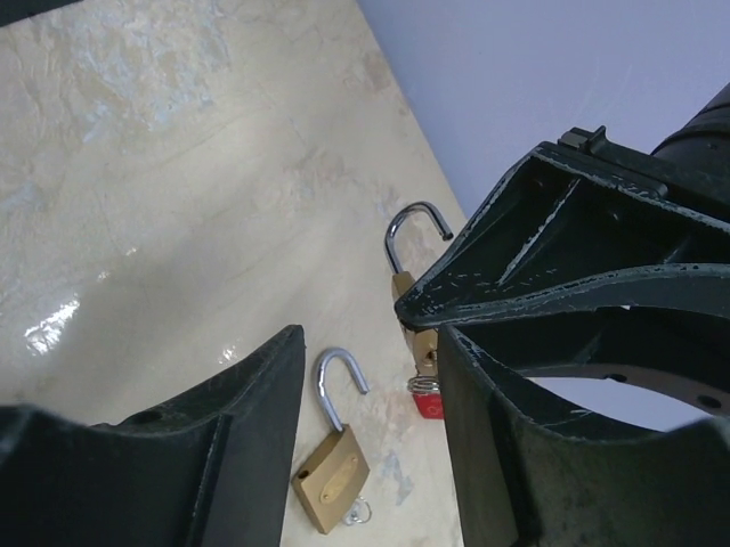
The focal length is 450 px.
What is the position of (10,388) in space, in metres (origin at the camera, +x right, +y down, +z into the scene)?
(-0.173, 0.051, 0.211)

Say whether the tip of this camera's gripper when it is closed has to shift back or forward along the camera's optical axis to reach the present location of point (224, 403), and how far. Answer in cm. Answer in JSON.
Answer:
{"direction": "back", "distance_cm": 6.6}

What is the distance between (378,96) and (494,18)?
14.8 cm

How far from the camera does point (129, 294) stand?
0.26m

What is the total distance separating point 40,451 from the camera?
37 mm

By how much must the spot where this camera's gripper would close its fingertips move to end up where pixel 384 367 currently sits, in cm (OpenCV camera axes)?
(1.2, 6.7, 29.0)

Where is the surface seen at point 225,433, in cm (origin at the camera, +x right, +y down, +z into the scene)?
(-2.4, 2.4, 7.1)

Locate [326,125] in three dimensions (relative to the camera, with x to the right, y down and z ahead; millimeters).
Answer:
(-44, -144, 416)

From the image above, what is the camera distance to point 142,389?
258mm

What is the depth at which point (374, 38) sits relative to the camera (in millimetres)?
500

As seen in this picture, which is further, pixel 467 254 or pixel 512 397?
pixel 467 254

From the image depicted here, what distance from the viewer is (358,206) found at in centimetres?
43.9

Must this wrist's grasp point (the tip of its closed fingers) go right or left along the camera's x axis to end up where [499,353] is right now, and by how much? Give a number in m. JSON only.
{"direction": "right", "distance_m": 0.051}

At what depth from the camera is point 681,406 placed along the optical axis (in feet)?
1.98

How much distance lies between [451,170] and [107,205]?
454 mm

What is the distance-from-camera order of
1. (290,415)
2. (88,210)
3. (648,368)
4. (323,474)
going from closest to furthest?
(290,415), (648,368), (88,210), (323,474)

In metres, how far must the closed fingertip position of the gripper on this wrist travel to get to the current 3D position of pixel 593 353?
0.09

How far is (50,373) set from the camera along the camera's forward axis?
0.735 ft

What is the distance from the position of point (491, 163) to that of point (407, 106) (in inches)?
5.31

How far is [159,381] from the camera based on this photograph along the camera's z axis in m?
0.27

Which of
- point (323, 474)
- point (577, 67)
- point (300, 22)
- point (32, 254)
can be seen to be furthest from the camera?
point (577, 67)

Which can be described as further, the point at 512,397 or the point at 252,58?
the point at 252,58

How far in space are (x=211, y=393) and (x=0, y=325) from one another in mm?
191

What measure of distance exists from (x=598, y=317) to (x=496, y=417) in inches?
4.88

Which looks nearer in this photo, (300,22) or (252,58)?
(252,58)

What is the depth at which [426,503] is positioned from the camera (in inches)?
18.24

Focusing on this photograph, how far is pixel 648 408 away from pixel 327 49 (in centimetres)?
62.7
